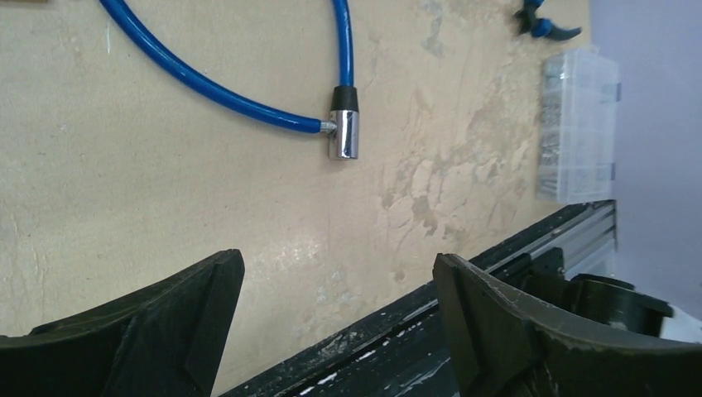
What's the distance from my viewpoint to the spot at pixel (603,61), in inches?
19.4 in.

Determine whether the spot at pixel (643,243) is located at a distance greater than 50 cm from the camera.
Yes.

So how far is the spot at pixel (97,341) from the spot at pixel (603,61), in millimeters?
622 mm.

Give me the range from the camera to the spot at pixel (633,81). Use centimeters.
55.9 cm.

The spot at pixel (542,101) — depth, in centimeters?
48.8 cm.

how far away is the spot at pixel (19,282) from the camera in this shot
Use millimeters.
204 mm.

